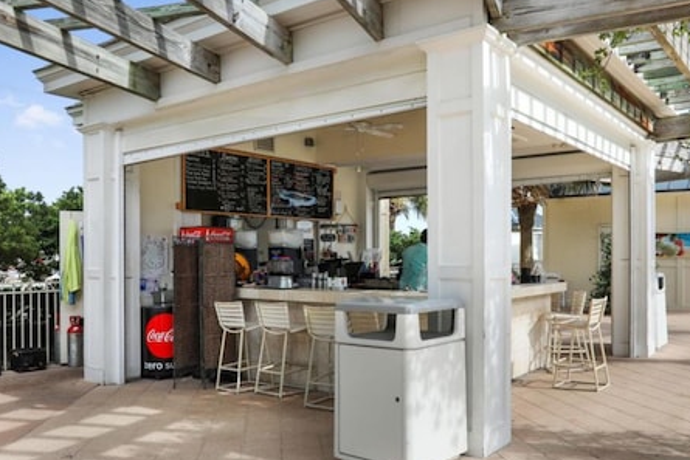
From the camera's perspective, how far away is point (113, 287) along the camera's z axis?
20.5 feet

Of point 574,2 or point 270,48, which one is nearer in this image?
point 574,2

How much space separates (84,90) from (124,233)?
1.50 metres

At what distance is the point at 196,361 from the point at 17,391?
5.42 ft

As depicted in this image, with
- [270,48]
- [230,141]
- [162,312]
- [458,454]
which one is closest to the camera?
[458,454]

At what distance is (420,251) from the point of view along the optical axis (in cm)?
536

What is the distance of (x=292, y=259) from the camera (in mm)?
7147

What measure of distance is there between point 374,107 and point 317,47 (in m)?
0.65

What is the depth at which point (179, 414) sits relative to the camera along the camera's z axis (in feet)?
15.8

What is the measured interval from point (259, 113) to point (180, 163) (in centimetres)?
189

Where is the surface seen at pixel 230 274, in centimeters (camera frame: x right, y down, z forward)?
(-116, 46, 612)

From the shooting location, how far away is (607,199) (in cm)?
1318

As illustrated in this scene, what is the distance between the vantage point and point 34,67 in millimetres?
6154

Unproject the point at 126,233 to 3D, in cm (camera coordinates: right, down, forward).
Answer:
(-228, 4, 639)

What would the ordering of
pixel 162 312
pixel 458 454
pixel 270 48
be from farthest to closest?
pixel 162 312, pixel 270 48, pixel 458 454

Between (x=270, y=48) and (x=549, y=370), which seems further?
(x=549, y=370)

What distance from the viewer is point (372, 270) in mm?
7649

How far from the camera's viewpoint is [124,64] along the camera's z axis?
5261 mm

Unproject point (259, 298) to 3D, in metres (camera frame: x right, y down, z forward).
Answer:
(-0.84, 0.68, 5.95)

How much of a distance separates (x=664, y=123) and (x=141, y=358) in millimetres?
6843

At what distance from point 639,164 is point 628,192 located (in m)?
0.37

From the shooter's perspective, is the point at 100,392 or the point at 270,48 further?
the point at 100,392

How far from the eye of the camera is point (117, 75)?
5.14 m
